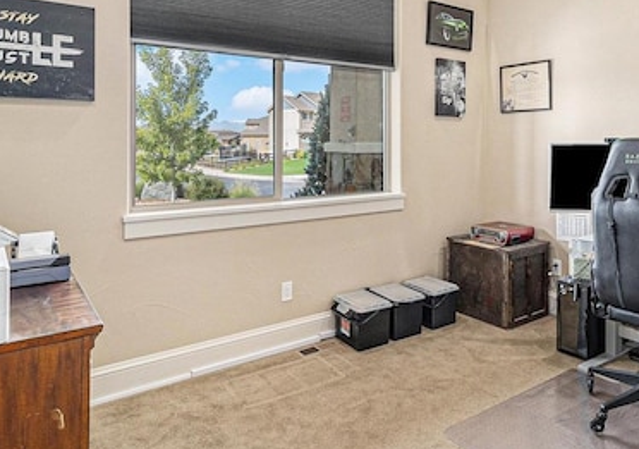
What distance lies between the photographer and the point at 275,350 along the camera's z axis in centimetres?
335

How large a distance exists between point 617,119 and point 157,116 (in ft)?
9.05

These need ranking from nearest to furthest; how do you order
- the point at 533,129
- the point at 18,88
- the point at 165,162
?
the point at 18,88, the point at 165,162, the point at 533,129

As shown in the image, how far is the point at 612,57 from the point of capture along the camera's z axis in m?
3.15

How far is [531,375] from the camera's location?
286cm

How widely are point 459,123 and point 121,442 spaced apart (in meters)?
2.91

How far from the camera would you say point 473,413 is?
2537 millimetres

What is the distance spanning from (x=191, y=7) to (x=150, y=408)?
2.01 m

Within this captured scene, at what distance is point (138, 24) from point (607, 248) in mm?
2495

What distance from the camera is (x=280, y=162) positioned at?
3413 millimetres

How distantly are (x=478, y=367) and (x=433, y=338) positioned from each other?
0.49 metres

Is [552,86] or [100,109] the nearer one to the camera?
[100,109]

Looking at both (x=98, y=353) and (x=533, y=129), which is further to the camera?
(x=533, y=129)

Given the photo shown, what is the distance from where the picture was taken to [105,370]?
9.55ft

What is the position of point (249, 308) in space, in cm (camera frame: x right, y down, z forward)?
(-38, 47, 329)

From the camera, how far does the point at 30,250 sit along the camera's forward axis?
2.26 m

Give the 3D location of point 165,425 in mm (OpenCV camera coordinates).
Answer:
(-655, 878, 2660)

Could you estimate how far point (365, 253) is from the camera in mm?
3678

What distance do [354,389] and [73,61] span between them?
2072 mm

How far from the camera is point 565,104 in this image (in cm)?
348

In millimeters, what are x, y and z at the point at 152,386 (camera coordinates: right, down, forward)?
(-817, 800, 3023)

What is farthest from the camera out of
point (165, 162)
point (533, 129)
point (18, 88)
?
point (533, 129)

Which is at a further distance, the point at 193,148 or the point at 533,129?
the point at 533,129
